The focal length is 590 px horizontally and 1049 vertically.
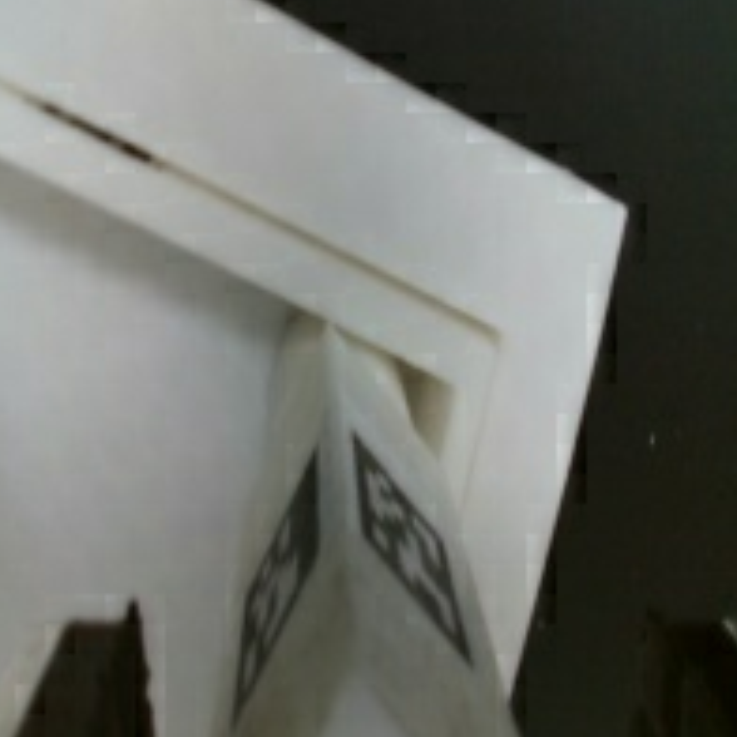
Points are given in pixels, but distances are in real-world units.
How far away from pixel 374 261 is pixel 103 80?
53 mm

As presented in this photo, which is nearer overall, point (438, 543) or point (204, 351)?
point (438, 543)

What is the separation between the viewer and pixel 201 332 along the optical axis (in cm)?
14.4

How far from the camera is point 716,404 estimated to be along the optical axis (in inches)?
6.50

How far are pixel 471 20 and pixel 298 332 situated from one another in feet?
0.189

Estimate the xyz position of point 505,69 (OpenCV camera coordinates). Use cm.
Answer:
(3.3, -4.0, 14.2)

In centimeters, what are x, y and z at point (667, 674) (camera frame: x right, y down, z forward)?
(3.9, 2.3, 8.0)

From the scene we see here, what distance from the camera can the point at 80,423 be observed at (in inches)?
5.72

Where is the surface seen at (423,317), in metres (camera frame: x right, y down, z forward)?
(0.011, -0.006, 0.120)

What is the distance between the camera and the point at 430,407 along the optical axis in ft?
0.421

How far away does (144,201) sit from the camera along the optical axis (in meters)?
0.110

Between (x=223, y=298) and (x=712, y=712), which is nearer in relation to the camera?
(x=712, y=712)

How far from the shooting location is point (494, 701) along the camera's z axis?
0.082 metres

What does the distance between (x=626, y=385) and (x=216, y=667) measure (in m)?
0.118

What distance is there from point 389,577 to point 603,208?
7.1 cm

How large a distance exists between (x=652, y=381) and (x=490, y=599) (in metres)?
0.063

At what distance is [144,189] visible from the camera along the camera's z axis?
0.110 metres

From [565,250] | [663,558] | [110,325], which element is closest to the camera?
[565,250]

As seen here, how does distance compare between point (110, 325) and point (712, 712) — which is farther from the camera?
point (110, 325)

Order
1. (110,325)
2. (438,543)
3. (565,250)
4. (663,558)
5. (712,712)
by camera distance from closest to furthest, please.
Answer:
1. (712,712)
2. (438,543)
3. (565,250)
4. (110,325)
5. (663,558)

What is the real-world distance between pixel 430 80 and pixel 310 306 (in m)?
0.047

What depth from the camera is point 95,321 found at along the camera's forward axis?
141mm

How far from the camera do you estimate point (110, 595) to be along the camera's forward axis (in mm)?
154
